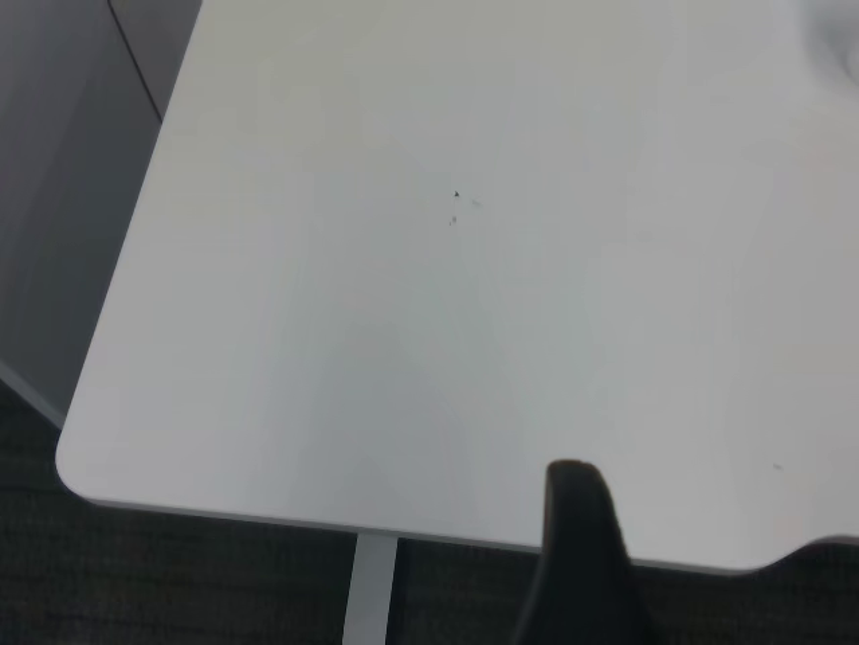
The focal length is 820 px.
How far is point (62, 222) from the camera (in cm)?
94.8
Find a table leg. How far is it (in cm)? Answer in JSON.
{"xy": [365, 625], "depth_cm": 120.1}
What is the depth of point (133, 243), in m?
0.546
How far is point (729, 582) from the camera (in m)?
1.268
